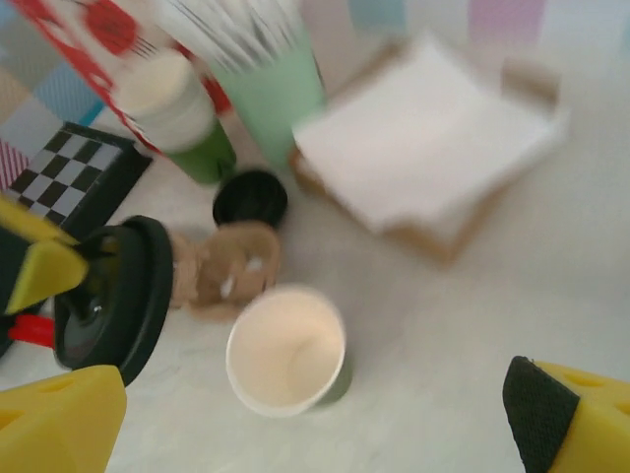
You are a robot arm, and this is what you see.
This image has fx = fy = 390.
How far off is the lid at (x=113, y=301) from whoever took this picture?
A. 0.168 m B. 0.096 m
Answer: A. 0.168 m
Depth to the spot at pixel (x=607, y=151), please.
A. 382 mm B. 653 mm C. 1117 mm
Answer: A. 382 mm
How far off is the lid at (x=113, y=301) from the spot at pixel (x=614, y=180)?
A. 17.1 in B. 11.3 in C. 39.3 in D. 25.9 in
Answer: A. 17.1 in
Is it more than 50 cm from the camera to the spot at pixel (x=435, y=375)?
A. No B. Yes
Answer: A. No
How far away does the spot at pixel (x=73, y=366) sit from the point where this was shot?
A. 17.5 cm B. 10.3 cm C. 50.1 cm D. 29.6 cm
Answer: A. 17.5 cm
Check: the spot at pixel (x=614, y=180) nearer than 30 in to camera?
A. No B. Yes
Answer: B. Yes
